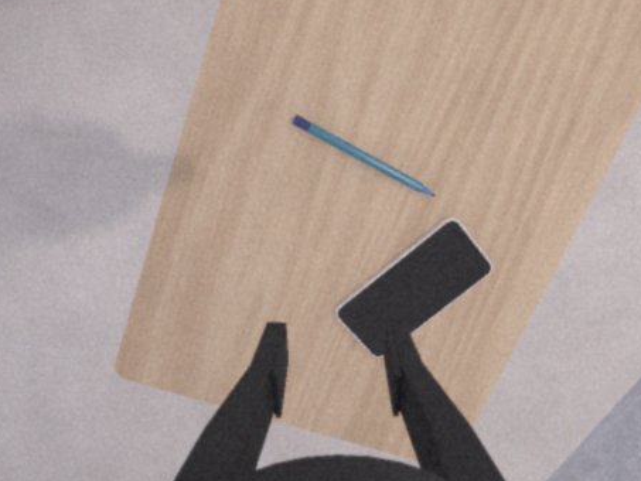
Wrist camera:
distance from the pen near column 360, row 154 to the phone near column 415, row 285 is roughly 13.4 cm
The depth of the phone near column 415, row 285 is 43.6 cm.
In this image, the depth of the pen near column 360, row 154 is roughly 40.1 cm.
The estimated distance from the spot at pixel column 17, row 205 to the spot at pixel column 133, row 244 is 10.2 cm.
